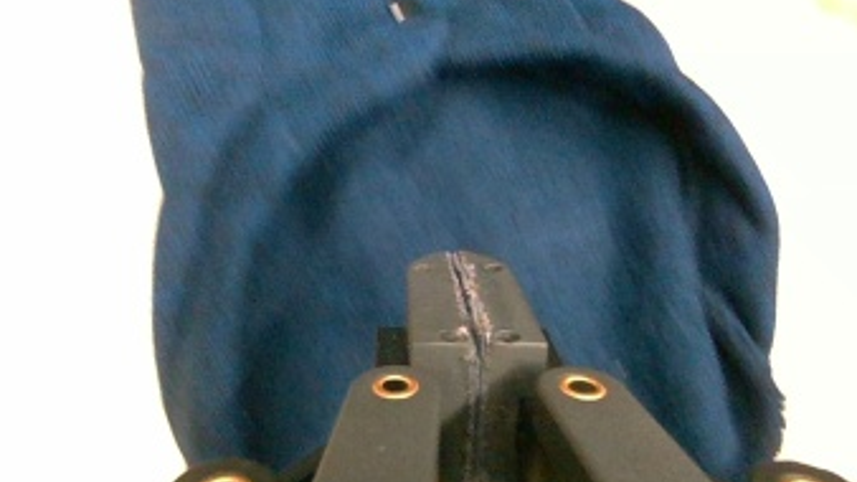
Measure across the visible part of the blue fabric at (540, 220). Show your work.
Actual span ≈ 20.0 cm
Edges: (161, 220), (774, 220)
Apparent span = 774 − 161 = 613 px
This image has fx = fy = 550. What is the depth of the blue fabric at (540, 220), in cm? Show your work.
Depth = focal length × actual span ÷ apparent span = 550 × 20.0 ÷ 613 = 17.9 cm
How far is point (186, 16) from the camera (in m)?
0.189
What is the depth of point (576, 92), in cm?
19.9
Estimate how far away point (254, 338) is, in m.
0.162
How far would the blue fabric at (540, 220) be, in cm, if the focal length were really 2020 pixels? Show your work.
Depth = focal length × actual span ÷ apparent span = 2020 × 20.0 ÷ 613 = 65.9 cm
